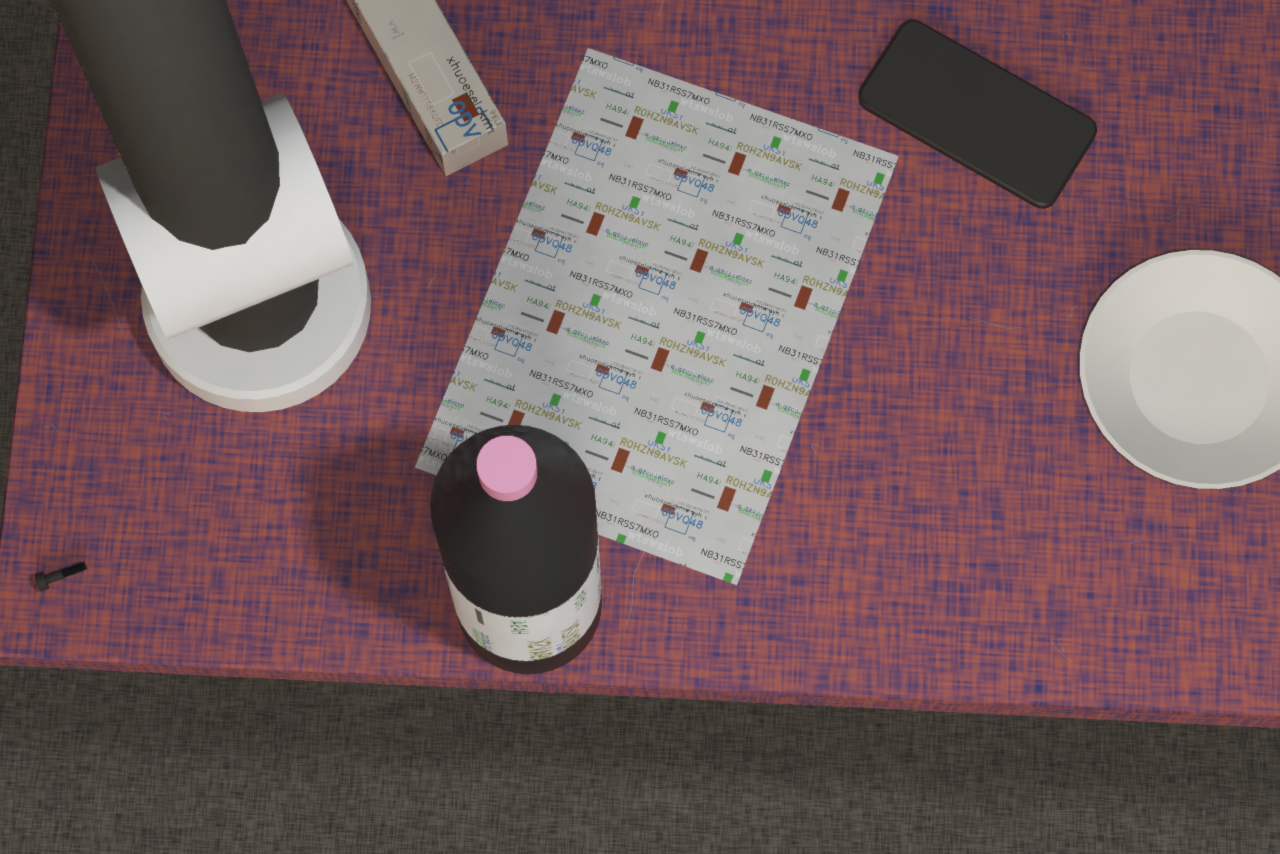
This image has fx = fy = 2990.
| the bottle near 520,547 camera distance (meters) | 1.55 |
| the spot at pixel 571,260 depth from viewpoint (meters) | 1.87 |
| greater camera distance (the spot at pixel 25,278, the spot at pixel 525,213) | spot at pixel 25,278 |
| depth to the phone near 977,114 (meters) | 1.89 |
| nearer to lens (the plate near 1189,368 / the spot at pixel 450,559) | spot at pixel 450,559 |
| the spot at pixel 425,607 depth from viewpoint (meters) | 1.81 |
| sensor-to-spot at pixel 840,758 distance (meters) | 2.54 |
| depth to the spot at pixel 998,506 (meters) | 1.82 |
